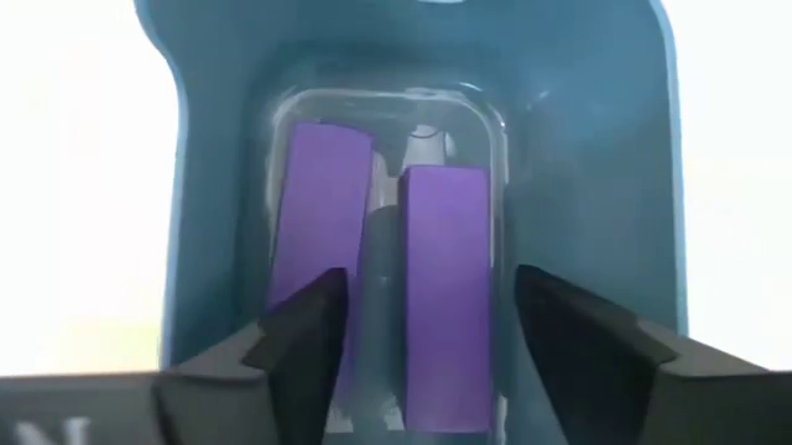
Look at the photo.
Q: Looking at this frame, should the TCP go left to align with the blue tray at column 210, row 246? Reply YES or NO.
A: YES
Q: need the TCP aimed at the blue tray at column 210, row 246, camera frame up or down?
A: up
Q: Please tell me the depth of the blue tray at column 210, row 246 as seen from the camera. Use cm.
A: 9.6 centimetres
